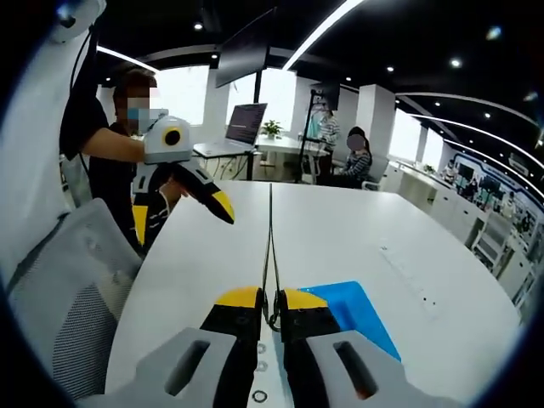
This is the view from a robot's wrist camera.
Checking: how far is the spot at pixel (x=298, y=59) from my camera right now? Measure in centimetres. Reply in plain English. Along the camera's viewing axis, the spot at pixel (x=298, y=59) is 299.8cm out.
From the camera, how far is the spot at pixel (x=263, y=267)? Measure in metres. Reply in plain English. The camera is separated from the spot at pixel (x=263, y=267) by 0.339m.
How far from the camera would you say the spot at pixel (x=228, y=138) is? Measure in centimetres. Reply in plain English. Looking through the camera, the spot at pixel (x=228, y=138) is about 100.8cm away.
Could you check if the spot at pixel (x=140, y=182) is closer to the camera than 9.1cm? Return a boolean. false
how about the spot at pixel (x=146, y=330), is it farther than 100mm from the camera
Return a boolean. true
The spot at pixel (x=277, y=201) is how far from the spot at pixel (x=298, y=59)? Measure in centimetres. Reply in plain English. distance from the spot at pixel (x=298, y=59) to the spot at pixel (x=277, y=201) is roughly 409.8cm
